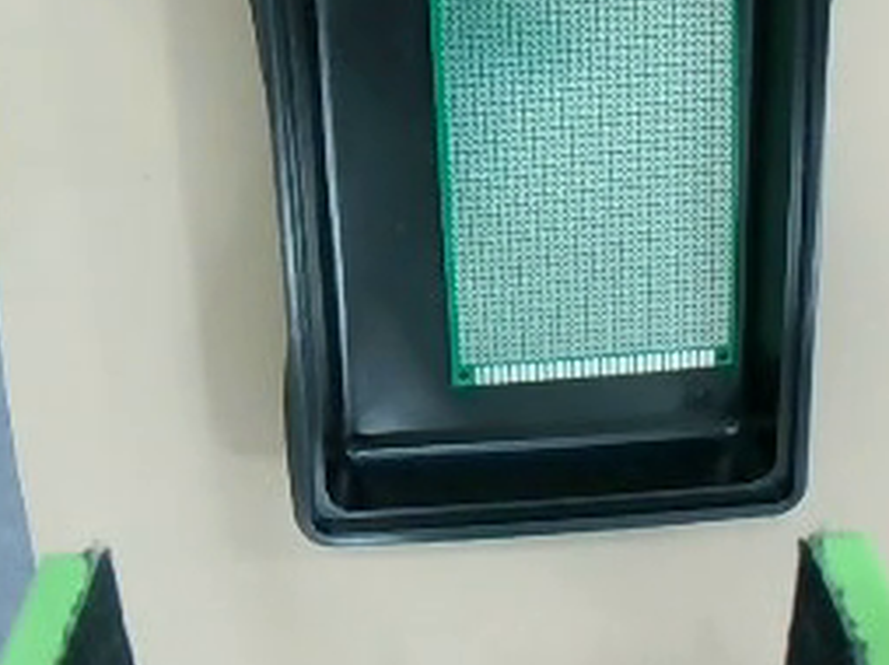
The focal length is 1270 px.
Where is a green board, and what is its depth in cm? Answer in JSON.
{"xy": [586, 57], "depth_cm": 32.1}
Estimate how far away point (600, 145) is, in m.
0.328
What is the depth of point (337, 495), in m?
0.326
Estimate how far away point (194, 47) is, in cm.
31.7
